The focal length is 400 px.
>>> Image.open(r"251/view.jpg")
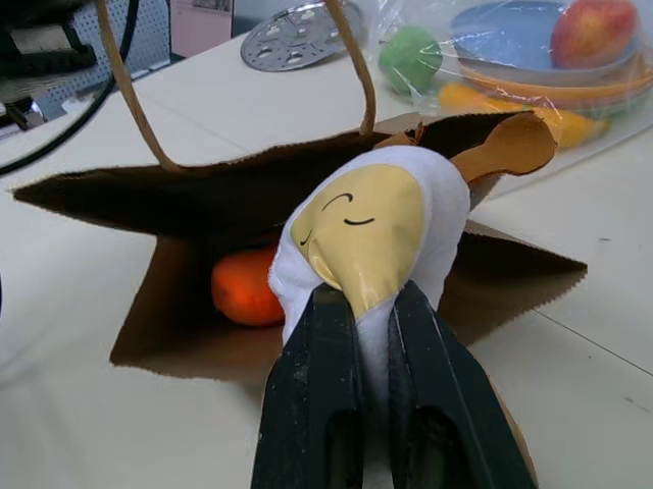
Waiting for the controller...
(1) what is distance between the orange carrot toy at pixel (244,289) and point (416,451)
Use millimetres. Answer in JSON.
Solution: {"result_mm": 171}
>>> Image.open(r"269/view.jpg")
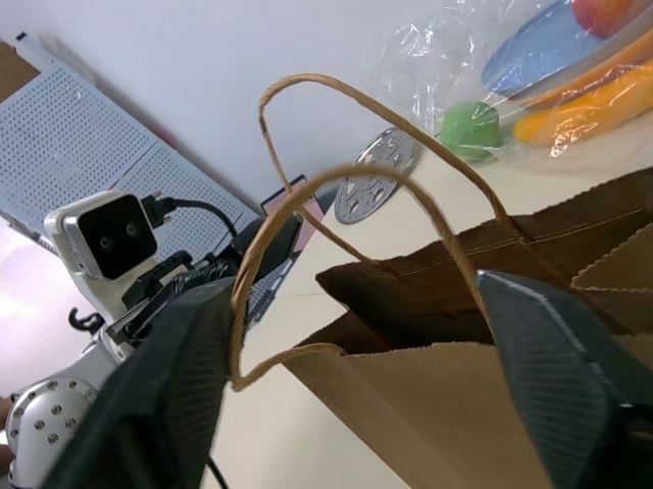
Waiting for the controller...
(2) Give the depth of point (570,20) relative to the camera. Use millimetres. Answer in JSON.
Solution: {"result_mm": 415}
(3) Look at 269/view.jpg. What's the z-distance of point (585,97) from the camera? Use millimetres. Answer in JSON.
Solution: {"result_mm": 367}
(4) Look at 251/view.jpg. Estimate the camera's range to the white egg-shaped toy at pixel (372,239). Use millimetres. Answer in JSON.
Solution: {"result_mm": 80}
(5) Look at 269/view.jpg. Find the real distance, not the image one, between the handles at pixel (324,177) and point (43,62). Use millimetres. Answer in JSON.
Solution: {"result_mm": 1197}
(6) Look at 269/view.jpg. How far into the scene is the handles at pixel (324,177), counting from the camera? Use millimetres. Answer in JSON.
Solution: {"result_mm": 171}
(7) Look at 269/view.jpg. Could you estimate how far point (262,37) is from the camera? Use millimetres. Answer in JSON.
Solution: {"result_mm": 808}
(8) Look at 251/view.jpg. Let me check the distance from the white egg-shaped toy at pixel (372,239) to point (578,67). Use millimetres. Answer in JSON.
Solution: {"result_mm": 414}
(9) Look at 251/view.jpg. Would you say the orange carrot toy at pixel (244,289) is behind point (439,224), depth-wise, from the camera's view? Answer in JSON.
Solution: {"result": true}
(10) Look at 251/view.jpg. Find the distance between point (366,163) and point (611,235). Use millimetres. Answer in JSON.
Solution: {"result_mm": 282}
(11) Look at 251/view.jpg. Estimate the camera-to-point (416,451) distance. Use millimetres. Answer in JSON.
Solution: {"result_mm": 61}
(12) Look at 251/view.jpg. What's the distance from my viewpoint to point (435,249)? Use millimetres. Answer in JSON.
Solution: {"result_mm": 92}
